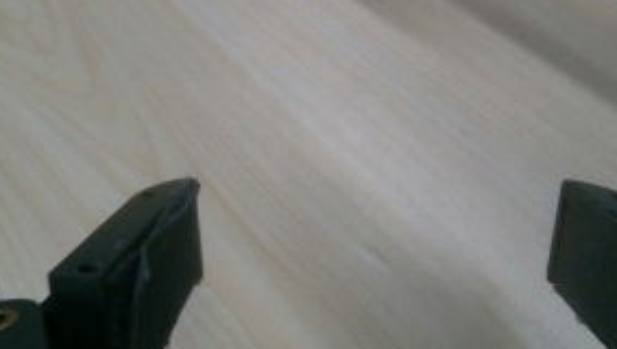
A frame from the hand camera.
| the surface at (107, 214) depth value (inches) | 6.2 |
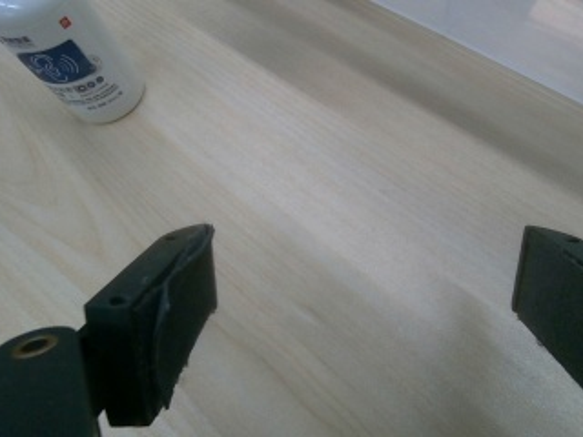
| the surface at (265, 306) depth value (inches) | 4.9 |
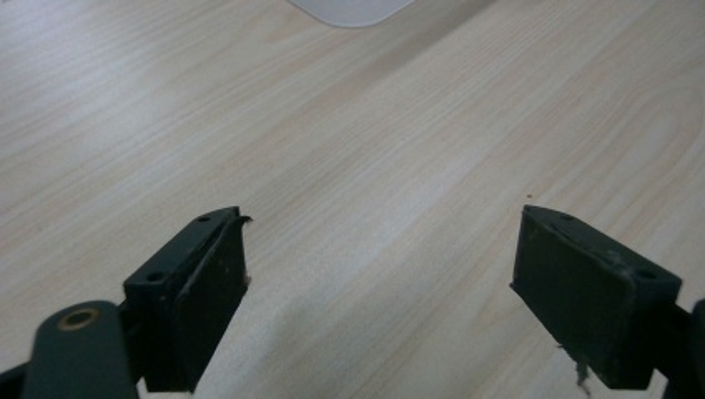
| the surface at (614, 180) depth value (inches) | 6.2 |
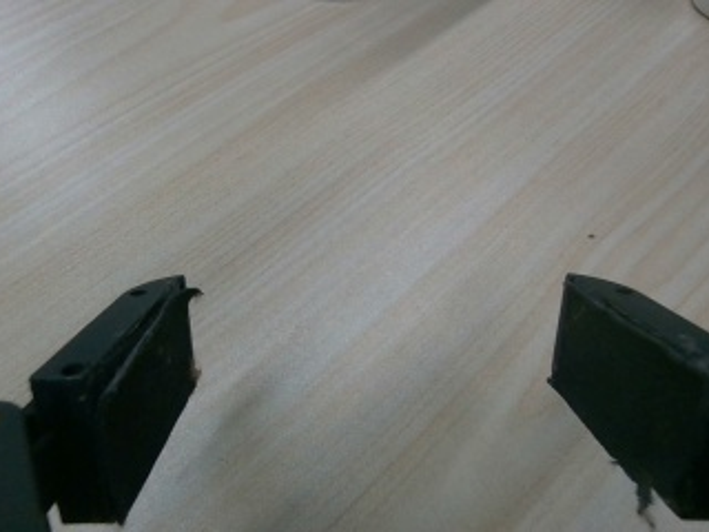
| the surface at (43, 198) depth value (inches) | 5.8 |
